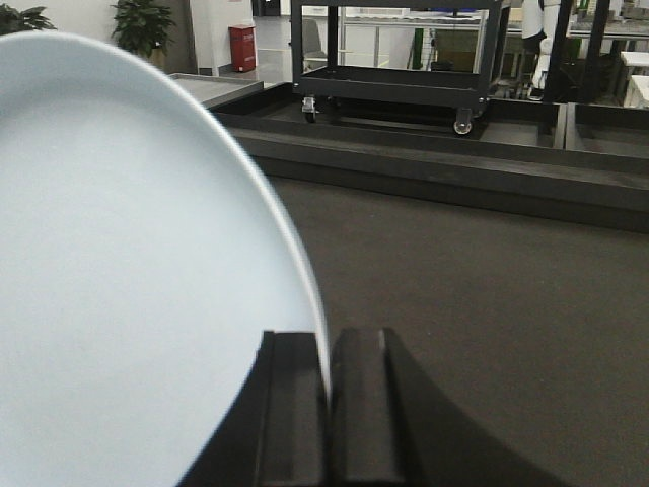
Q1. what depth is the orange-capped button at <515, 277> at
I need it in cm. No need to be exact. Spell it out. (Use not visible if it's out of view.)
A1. not visible

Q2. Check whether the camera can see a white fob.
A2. No

Q3. Do you see a large pale blue-white plate anywhere?
A3. Yes

Q4. Quick one: depth of the surface at <627, 363>? I need it in cm. No need to be exact. Spell it out.
A4. Fifty-six centimetres

